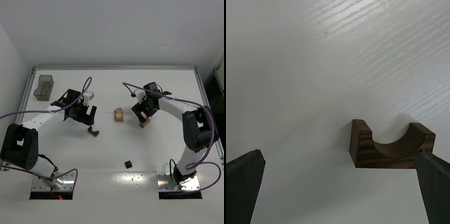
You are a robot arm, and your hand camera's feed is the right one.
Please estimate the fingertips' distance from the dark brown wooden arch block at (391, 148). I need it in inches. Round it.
3 inches
